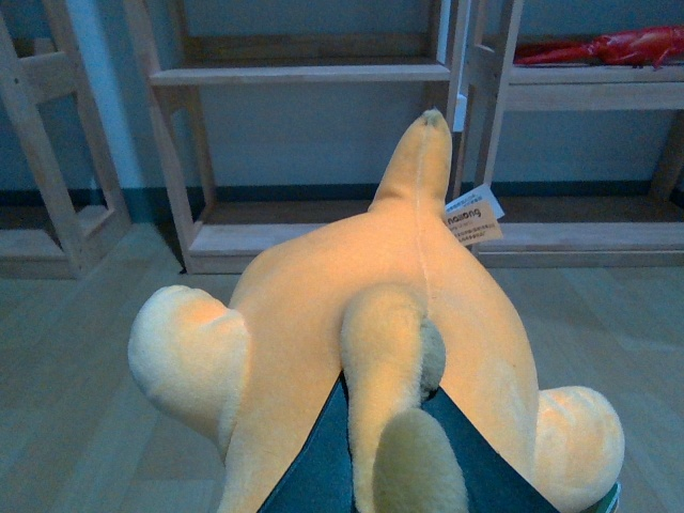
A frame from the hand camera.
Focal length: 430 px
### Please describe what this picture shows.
The picture shows a large yellow-orange plush toy with a tag attached in the foreground, with wooden shelves against a blue wall behind it and a red item on a shelf at the upper right.

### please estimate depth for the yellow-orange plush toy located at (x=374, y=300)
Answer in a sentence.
It's 3.4 inches away.

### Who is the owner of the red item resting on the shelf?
The photograph does not indicate who owns the red item.

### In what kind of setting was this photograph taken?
It was taken indoors, in a room with a light wood-look floor and wooden shelving along the wall.

